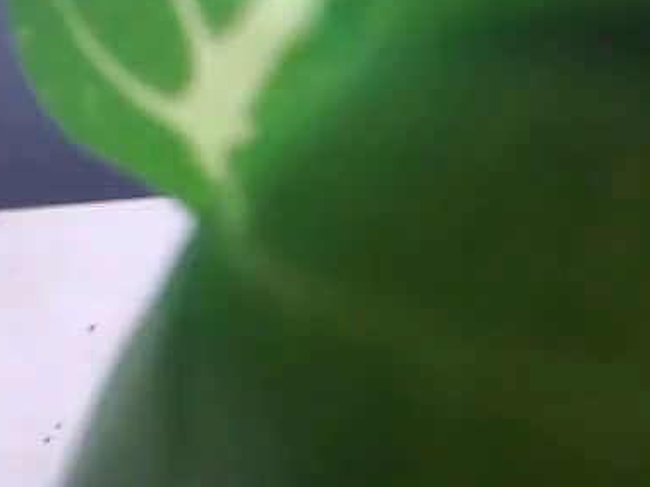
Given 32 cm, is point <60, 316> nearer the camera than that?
no
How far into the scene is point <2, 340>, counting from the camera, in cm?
45.6 cm
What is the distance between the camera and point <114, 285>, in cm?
49.8 cm
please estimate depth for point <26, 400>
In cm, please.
43.5 cm
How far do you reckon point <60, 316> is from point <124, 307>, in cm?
3.7 cm
